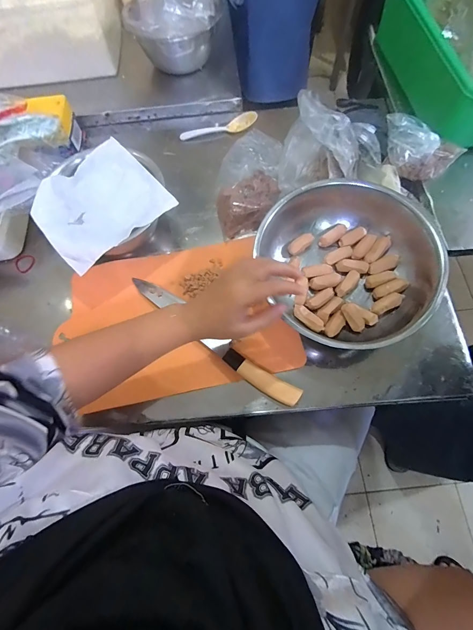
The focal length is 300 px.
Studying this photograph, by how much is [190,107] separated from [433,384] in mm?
682

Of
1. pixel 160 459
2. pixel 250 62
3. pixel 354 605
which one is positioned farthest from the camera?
pixel 250 62

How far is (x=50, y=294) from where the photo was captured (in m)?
0.607

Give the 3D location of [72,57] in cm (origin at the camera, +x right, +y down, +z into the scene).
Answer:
(-32.8, -51.6, 60.2)

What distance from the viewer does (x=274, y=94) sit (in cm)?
102.0

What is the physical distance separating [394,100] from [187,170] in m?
0.434

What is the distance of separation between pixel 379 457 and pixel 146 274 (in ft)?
3.237

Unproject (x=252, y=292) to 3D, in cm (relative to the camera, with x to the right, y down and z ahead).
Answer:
(1.7, -2.3, 31.1)

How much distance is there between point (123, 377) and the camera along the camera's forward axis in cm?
35.5

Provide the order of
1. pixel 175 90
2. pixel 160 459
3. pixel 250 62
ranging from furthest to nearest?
1. pixel 250 62
2. pixel 175 90
3. pixel 160 459

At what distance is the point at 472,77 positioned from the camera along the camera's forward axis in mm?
428

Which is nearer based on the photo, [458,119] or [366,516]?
[458,119]

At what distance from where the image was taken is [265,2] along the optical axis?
2.634ft

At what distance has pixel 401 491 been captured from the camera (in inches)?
38.76

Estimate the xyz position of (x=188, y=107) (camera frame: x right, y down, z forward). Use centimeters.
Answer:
(-10.0, -43.1, 62.5)

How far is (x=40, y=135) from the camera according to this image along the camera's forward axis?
18.38 inches

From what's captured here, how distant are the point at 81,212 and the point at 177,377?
0.965 ft

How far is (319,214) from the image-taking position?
0.506 meters

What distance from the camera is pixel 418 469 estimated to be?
96.3 centimetres

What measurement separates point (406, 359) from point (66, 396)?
0.456m

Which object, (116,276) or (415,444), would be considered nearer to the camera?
(116,276)

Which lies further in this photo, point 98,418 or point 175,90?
point 175,90

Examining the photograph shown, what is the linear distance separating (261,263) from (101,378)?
22.0 cm
